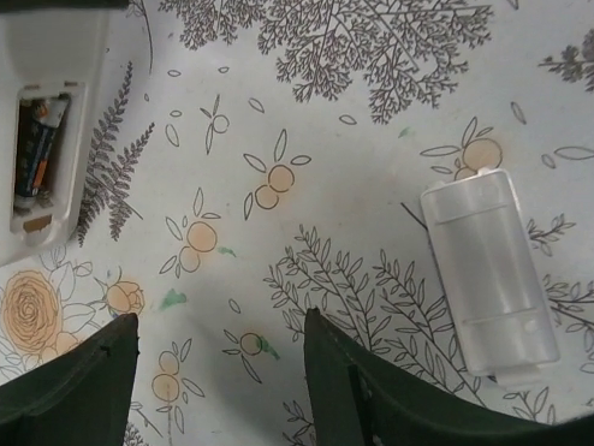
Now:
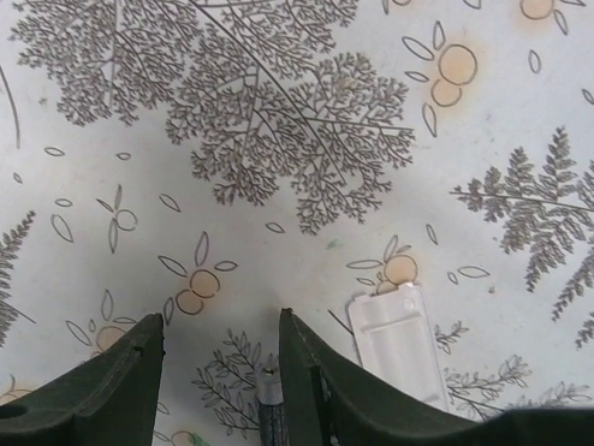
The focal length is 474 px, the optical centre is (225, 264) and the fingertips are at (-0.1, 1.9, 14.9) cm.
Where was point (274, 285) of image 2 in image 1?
[345, 177]
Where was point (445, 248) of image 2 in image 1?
[536, 127]
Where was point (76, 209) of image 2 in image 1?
[184, 118]
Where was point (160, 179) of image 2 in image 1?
[250, 86]
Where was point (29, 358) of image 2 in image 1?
[135, 252]
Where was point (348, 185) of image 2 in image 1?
[421, 71]
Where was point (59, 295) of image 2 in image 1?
[163, 193]
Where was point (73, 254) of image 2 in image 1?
[178, 157]
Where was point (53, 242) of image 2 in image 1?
[164, 147]
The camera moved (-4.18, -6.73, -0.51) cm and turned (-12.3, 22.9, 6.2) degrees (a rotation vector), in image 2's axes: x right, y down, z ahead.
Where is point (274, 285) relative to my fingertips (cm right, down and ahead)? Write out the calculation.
In image 1: (345, 177)
Lens distortion: small
Without the rotation = (345, 177) rotated by (12.3, -22.9, -6.2) degrees = (137, 64)
Parallax in y = 64 - 285 = -221 px
Pixels from centre = 64 - 264 = -200 px
Depth = (focal length * move down - pixels from centre * move ahead) / parallax = (474 * (-6.73) - (-200) * (-0.51)) / (-221) = (-3190.02 - 102) / (-221) = -3292.02 / (-221) = 14.9 cm
Right of the camera = (x - centre x) * depth / focal length = (274 - 225) * 14.9 / 474 = 1.5 cm
Down from the camera = (y - centre y) * depth / focal length = (285 - 264) * 14.9 / 474 = 0.7 cm
From the fingertips = (right, down, depth) - fingertips = (1.5, 0.7, 14.9) - (-0.1, 1.9, 14.9) = (1.6, -1.2, 0.0) cm
Between the fingers? maybe
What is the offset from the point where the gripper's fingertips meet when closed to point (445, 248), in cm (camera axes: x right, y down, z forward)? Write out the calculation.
In image 1: (536, 127)
Lens distortion: small
Without the rotation = (536, 127) rotated by (12.3, -22.9, -6.2) degrees = (307, 17)
Parallax in y = 17 - 248 = -231 px
Pixels from centre = 17 - 264 = -247 px
Depth = (focal length * move down - pixels from centre * move ahead) / parallax = (474 * (-6.73) - (-247) * (-0.51)) / (-231) = (-3190.02 - 125.97) / (-231) = -3315.99 / (-231) = 14.4 cm
Right of the camera = (x - centre x) * depth / focal length = (445 - 225) * 14.4 / 474 = 6.7 cm
Down from the camera = (y - centre y) * depth / focal length = (248 - 264) * 14.4 / 474 = -0.5 cm
From the fingertips = (right, down, depth) - fingertips = (6.7, -0.5, 14.4) - (-0.1, 1.9, 14.9) = (6.8, -2.4, -0.5) cm
Between the fingers? no
